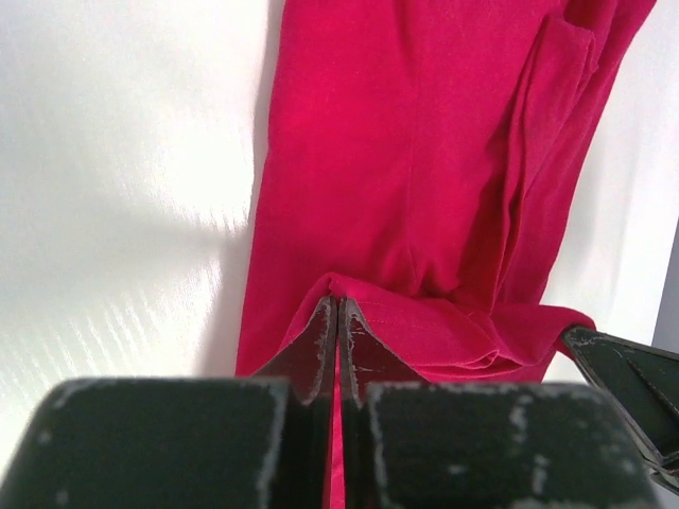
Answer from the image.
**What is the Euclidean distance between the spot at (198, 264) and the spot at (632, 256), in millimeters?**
405 mm.

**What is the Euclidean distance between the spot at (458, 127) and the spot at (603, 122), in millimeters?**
158 mm.

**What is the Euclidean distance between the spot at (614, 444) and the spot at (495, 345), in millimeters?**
215 mm.

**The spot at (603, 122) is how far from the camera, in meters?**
0.286 m.

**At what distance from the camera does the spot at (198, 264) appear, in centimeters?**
15.9 cm.

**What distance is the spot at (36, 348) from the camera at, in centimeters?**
13.3 cm.

